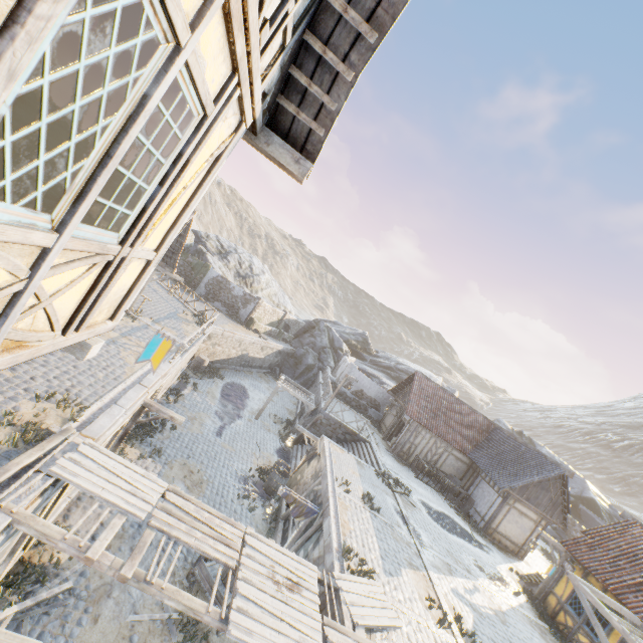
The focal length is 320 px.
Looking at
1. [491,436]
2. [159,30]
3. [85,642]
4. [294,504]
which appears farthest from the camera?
[491,436]

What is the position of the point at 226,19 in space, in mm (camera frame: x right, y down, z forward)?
(-647, -2056, 2189)

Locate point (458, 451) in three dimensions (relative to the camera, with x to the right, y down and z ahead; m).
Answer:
(9.88, 9.37, 23.16)

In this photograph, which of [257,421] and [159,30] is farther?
[257,421]

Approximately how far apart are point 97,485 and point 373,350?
4272 cm

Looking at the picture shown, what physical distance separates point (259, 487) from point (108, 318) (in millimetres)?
14691

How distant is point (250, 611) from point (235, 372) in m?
23.9

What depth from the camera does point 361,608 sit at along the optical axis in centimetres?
776

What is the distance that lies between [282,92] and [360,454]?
20.3 meters

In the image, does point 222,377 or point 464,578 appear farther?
point 222,377

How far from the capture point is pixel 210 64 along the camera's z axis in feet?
7.84

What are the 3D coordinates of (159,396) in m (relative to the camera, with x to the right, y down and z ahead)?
(-8.57, 3.95, 16.98)

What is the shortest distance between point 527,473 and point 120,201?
24.2 meters

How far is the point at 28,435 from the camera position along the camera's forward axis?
6727 mm

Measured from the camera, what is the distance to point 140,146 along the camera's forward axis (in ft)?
7.28

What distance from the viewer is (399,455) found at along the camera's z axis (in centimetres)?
2309

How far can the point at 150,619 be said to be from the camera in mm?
8117

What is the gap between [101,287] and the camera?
3.00 metres

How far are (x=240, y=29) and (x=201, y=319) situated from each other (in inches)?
903

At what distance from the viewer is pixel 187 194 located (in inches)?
139

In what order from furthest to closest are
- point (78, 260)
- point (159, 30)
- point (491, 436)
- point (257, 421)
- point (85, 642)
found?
point (491, 436), point (257, 421), point (85, 642), point (78, 260), point (159, 30)

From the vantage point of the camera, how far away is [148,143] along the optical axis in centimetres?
228

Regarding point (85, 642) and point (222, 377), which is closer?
point (85, 642)
